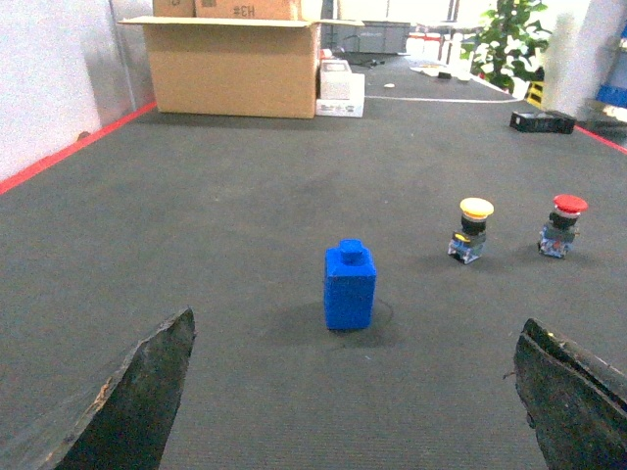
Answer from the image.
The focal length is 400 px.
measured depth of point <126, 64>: 115.4 centimeters
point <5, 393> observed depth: 33.8 centimeters
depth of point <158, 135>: 98.4 centimeters
